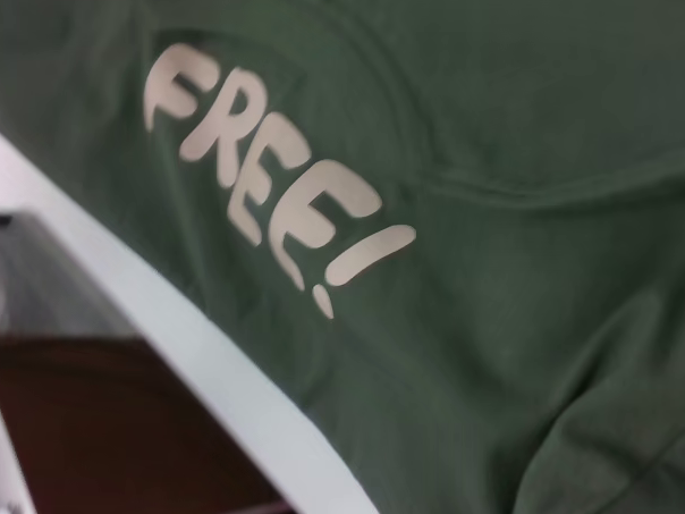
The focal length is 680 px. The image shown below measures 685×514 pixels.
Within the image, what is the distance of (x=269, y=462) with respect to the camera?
0.944 ft

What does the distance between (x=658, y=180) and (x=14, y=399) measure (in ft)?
2.550

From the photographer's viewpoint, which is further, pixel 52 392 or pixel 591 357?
pixel 52 392

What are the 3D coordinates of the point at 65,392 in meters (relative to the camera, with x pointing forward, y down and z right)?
(0.793, 0.154, -0.316)

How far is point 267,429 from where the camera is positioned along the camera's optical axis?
29.2cm

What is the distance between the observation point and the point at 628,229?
7.82 inches

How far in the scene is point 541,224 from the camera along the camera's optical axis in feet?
0.702

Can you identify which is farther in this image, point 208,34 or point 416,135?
point 208,34

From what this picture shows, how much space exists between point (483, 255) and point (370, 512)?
4.04 inches

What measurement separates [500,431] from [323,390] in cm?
8.0

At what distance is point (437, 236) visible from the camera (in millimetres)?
241

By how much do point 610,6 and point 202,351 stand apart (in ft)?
0.723

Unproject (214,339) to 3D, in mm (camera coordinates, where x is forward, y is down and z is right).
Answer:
(317, 38, -59)

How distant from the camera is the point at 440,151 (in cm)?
24.1

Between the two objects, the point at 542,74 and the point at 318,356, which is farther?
the point at 318,356

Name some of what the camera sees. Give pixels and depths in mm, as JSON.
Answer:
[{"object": "dark brown floor", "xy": [106, 430], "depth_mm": 734}]

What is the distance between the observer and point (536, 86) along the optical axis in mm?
222

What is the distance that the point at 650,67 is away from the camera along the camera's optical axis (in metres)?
0.200
